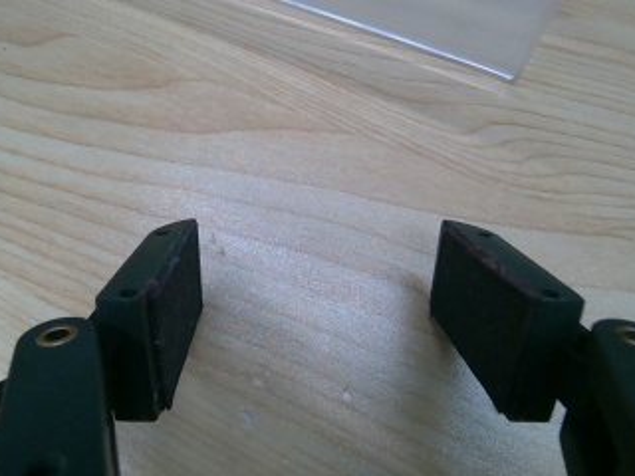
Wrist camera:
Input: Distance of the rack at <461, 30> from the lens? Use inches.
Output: 6.5 inches.
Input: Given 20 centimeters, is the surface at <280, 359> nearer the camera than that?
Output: Yes.
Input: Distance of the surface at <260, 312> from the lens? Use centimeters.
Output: 11.2 centimeters.
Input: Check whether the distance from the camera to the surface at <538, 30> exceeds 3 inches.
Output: Yes.
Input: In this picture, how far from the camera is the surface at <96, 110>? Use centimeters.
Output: 14.0 centimeters.
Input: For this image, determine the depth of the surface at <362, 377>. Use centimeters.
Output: 10.6 centimeters.
